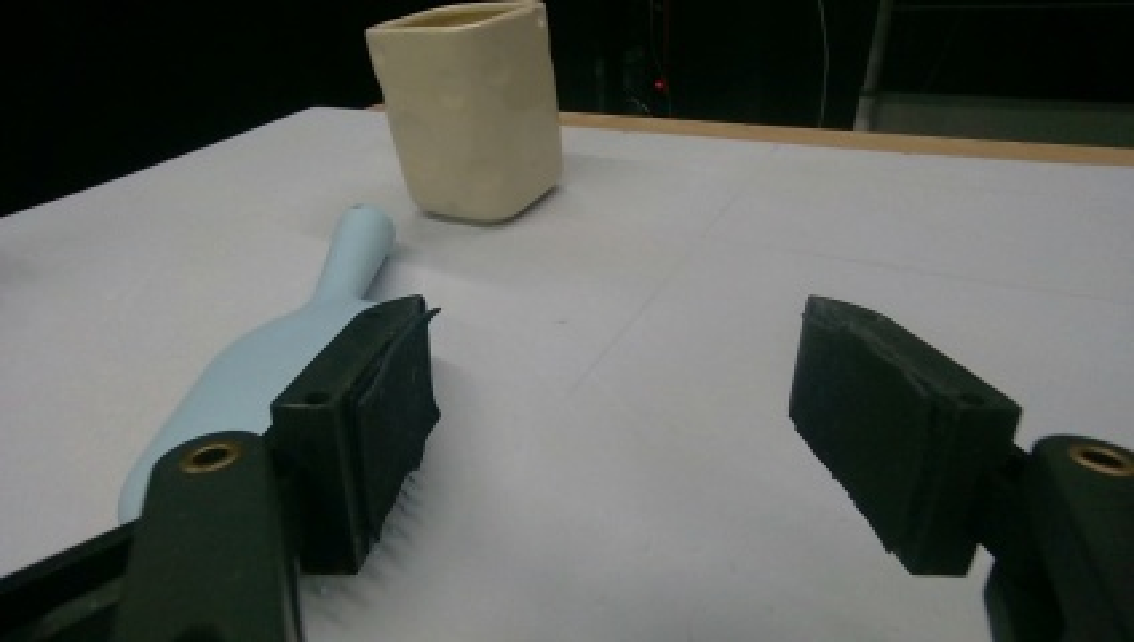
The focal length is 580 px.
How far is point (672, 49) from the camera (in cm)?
176.1
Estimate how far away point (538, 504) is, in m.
0.176
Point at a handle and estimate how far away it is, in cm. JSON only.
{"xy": [365, 234], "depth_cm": 28.5}
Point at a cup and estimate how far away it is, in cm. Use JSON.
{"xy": [461, 54], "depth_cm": 28.1}
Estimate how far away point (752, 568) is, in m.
0.152
